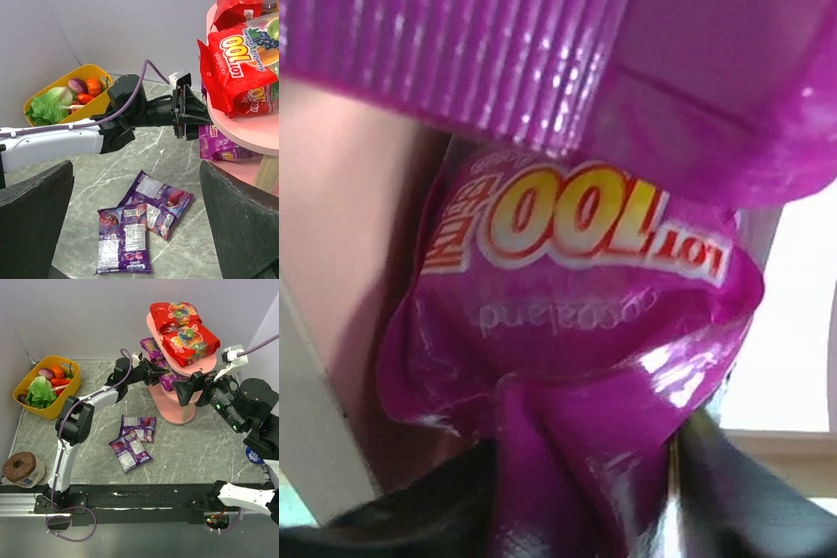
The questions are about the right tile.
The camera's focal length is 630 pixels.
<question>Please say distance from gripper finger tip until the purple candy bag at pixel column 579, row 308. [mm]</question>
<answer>69 millimetres</answer>
